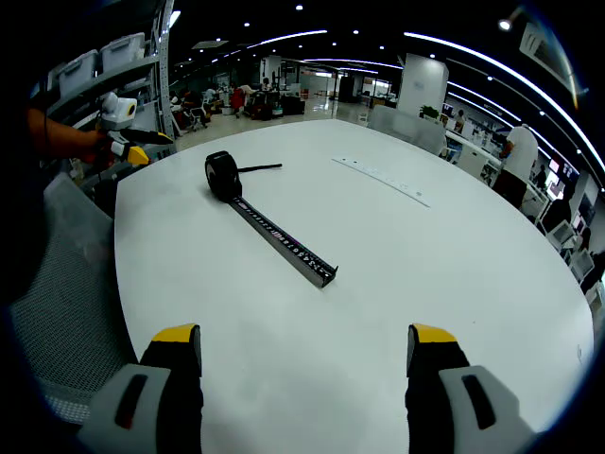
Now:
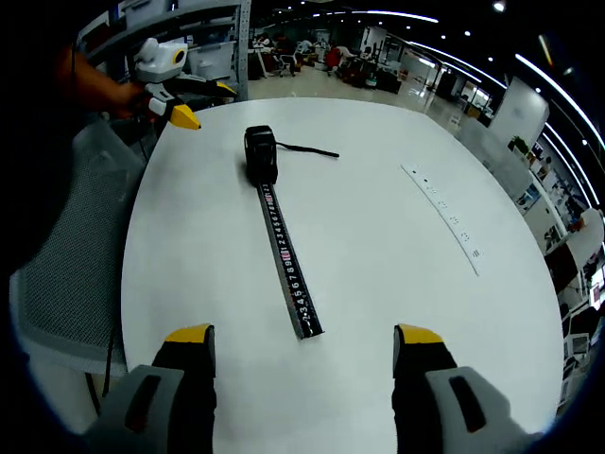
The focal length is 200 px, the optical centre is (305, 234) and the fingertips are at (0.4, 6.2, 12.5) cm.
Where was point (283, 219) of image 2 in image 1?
[261, 214]
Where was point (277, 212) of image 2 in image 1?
[254, 211]
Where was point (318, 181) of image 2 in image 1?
[274, 186]
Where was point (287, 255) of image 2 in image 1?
[278, 234]
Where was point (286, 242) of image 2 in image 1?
[272, 226]
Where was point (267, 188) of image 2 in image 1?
[237, 200]
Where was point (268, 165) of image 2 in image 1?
[233, 182]
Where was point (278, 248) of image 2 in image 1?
[268, 232]
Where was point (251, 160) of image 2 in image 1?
[215, 183]
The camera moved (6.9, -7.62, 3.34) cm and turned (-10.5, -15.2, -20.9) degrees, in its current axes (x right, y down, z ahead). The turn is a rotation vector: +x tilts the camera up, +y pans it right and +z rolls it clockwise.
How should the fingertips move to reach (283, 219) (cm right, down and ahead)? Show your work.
Match in image 1: (261, 214)
Lens distortion: small
With the camera's turn undone = (261, 214) rotated by (10.5, 15.2, 20.9) degrees = (330, 172)
Parallax in x = 330 - 283 = 47 px
Pixels from centre = 330 - 305 = 25 px
Depth = (focal length * move right - pixels from centre * move ahead) / parallax = (200 * 6.9 - 25 * 3.34) / 47 = (1380 - 83.5) / 47 = 1296.5 / 47 = 27.6 cm
Right of the camera = (x - centre x) * depth / focal length = (283 - 305) * 27.6 / 200 = -3.0 cm
Down from the camera = (y - centre y) * depth / focal length = (219 - 234) * 27.6 / 200 = -2.1 cm
Offset = (right, down, depth) - fingertips = (-3.0, -2.1, 27.6) - (0.4, 6.2, 12.5) = (-3.4, -8.3, 15.1) cm
Between the fingers? no
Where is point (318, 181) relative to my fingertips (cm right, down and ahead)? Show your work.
Match in image 1: (274, 186)
Lens distortion: small
With the camera's turn undone = (274, 186) rotated by (10.5, 15.2, 20.9) degrees = (354, 146)
Parallax in x = 354 - 318 = 36 px
Pixels from centre = 354 - 305 = 49 px
Depth = (focal length * move right - pixels from centre * move ahead) / parallax = (200 * 6.9 - 49 * 3.34) / 36 = (1380 - 163.66) / 36 = 1216.34 / 36 = 33.8 cm
Right of the camera ≈ 2.2 cm
Down from the camera ≈ -9.2 cm
Offset = (right, down, depth) - fingertips = (2.2, -9.2, 33.8) - (0.4, 6.2, 12.5) = (1.8, -15.4, 21.3) cm
Between the fingers? no
